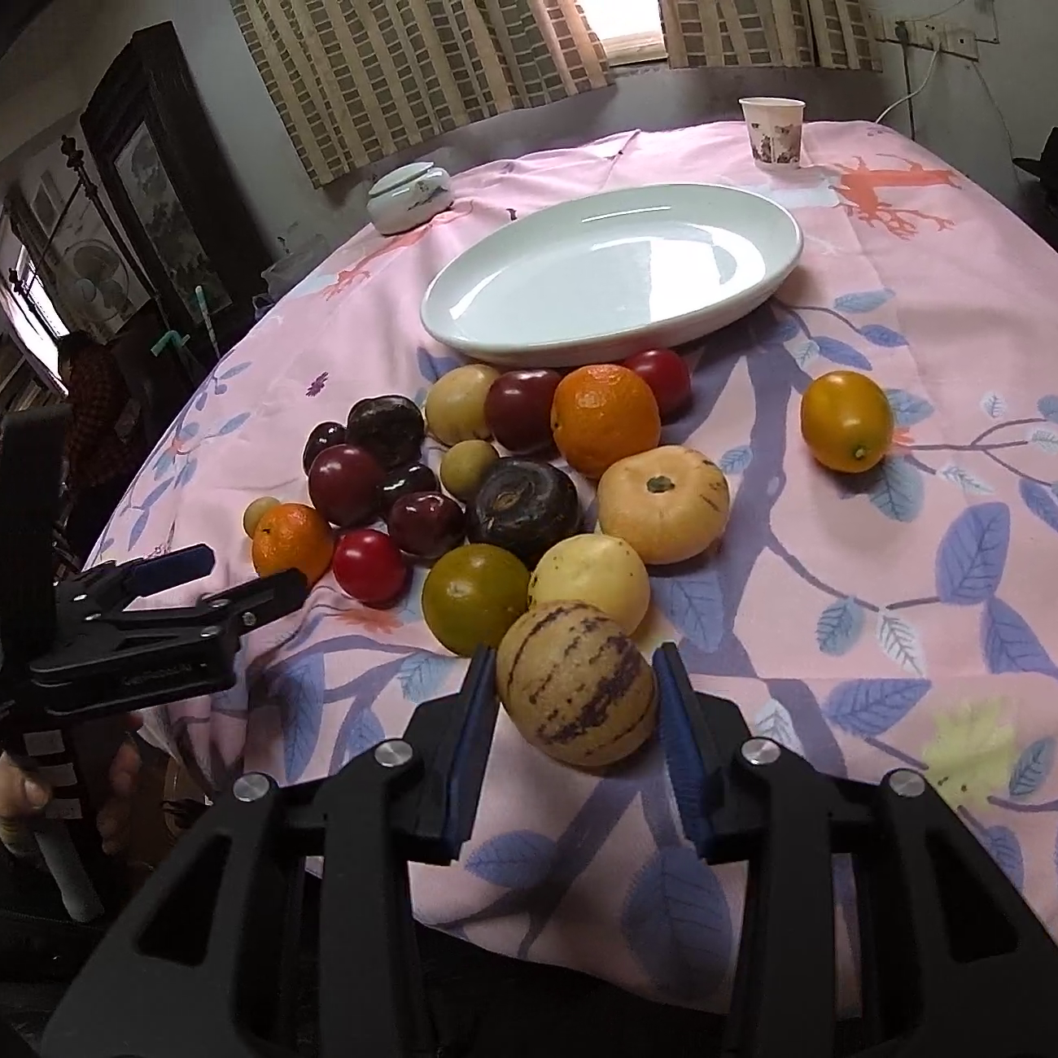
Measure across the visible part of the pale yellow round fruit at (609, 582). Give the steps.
True size ≈ 3.5 cm
Edges: (538, 563), (650, 594)
Size in the image = √((650 - 538)² + (594 - 563)²) = 116 px
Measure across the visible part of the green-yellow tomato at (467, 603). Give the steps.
True size ≈ 3.7 cm
Edges: (439, 641), (507, 551)
Size in the image = √((507 - 439)² + (641 - 551)²) = 113 px
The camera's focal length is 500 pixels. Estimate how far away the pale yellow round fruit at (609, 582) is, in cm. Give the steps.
Distance from the camera = focal length × true size / size in the image = 500 × 3.5 / 116 = 15.1 cm
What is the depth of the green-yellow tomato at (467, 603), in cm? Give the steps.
Distance from the camera = focal length × true size / size in the image = 500 × 3.7 / 113 = 16.4 cm
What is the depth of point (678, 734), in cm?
8.9
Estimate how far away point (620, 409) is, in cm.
17.9
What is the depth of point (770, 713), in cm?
11.4
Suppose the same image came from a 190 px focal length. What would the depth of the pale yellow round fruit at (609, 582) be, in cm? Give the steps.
Distance from the camera = focal length × true size / size in the image = 190 × 3.5 / 116 = 5.7 cm
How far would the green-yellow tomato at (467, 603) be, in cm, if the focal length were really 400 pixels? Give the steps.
Distance from the camera = focal length × true size / size in the image = 400 × 3.7 / 113 = 13.1 cm
